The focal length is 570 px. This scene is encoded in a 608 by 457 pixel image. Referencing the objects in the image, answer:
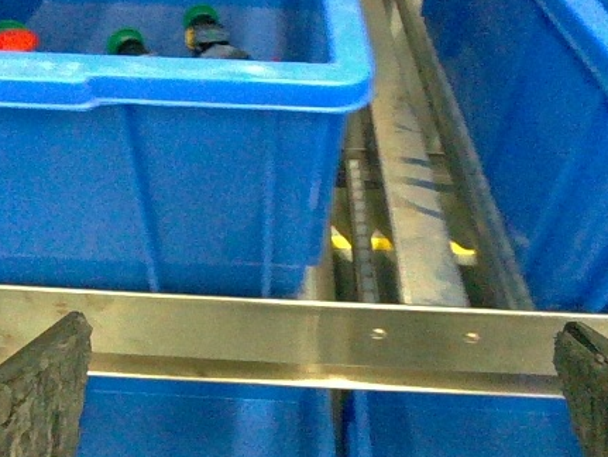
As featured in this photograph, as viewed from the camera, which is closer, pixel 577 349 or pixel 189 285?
pixel 577 349

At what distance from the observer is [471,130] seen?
466 mm

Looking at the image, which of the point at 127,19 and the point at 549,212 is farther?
the point at 127,19

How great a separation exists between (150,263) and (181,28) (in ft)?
1.25

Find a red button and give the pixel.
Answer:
[11,37]

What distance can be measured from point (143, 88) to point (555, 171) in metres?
0.24

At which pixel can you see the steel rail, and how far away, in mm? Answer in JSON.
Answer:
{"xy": [237, 323], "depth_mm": 297}

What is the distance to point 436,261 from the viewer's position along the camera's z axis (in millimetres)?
383

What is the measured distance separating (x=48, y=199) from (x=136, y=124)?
74 millimetres

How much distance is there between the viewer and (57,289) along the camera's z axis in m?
0.28

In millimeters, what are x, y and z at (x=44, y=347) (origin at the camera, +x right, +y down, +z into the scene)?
(-40, 18, 84)

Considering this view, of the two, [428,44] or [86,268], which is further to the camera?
[428,44]

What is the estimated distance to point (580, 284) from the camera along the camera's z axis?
0.33 meters

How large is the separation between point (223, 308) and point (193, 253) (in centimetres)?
4.0

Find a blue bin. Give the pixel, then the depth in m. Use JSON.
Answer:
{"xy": [96, 83], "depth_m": 0.216}

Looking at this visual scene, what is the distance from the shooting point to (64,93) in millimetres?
214

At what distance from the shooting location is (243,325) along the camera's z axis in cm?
29.8

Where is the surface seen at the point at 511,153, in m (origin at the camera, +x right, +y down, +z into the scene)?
(0.141, -0.052, 0.393)

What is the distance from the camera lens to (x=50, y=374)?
0.267 ft

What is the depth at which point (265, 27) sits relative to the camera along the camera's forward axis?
61.6 centimetres
